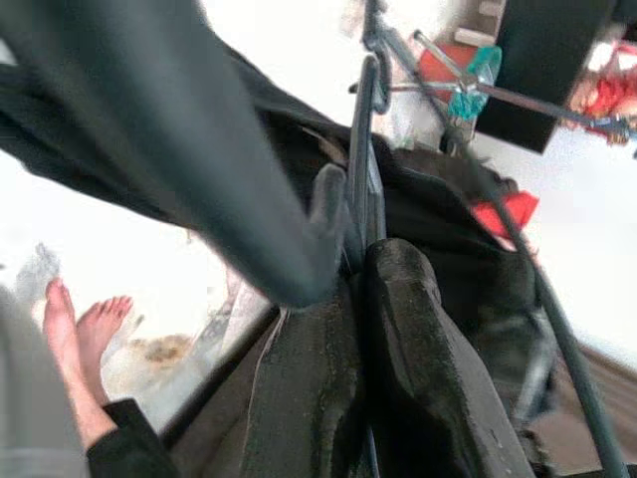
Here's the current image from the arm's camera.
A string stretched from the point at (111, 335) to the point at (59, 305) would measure 12.1 centimeters.
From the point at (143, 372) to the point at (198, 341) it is 16.5 centimeters.
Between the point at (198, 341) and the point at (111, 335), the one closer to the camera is the point at (111, 335).
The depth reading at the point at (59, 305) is 77.4 centimeters.
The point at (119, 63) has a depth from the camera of 5.1 centimeters.
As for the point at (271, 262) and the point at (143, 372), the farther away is the point at (143, 372).
